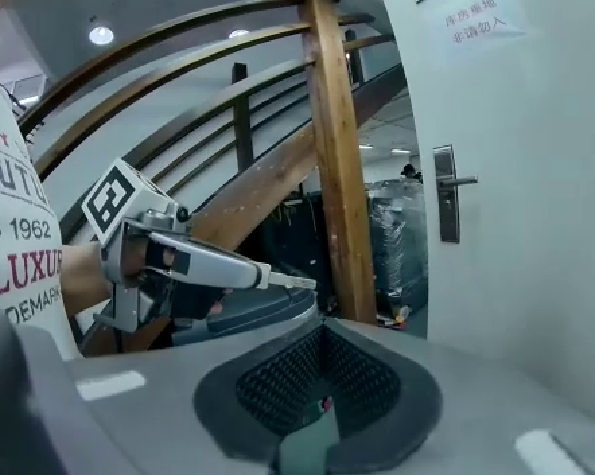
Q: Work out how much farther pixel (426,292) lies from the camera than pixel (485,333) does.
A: Around 0.98 m deeper.
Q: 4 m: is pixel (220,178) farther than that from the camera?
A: nope
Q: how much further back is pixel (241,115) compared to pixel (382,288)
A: Something like 0.48 m.
